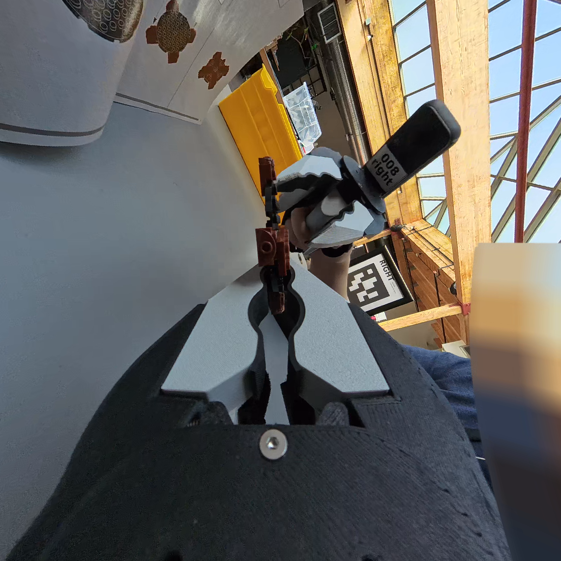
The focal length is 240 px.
<question>Seen from the camera, which is farther off, the surface at (523,36) or the surface at (119,104)? Answer in a sentence.</question>
<answer>The surface at (523,36) is further.</answer>
<question>How far back from the lens is the surface at (460,76)? Report lengths in centimetres. Tell me briefly.</question>
<answer>About 311.1 centimetres from the camera.</answer>
<question>From this vantage point, how far off is the surface at (307,264)? Report lengths in centimetres. Tell me briefly.</question>
<answer>Looks like 80.5 centimetres.</answer>
<question>At what distance from the camera does the surface at (4,127) appear? Report lengths in centimetres. Tell me briefly.</question>
<answer>10.0 centimetres from the camera.</answer>
<question>between the surface at (401,367) and the surface at (494,71) which is further from camera
Answer in a sentence.</question>
<answer>I'd go with the surface at (494,71).</answer>
<question>What distance separates the surface at (119,104) from the surface at (460,76)? Report lengths in centimetres. Answer in a sentence.</question>
<answer>I get 461.5 centimetres.</answer>
